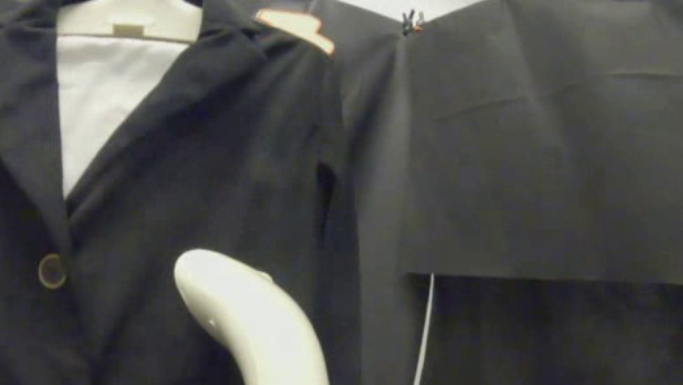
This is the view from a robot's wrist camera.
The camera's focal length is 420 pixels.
Question: How far is the white panel at pixel (102, 100) from me, looking through this camera?
Answer: Around 28.5 cm

Question: In terms of distance to the camera, which is greater: the jacket at pixel (71, 279) or the point at (597, 148)?
Answer: The point at (597, 148)

Question: For this image, is the point at (445, 111) less than 200 cm away from the camera? Reply YES or NO.
Answer: YES

Question: Is the separation between the point at (64, 318) and the camera under 9 cm? Reply YES or NO.
Answer: NO

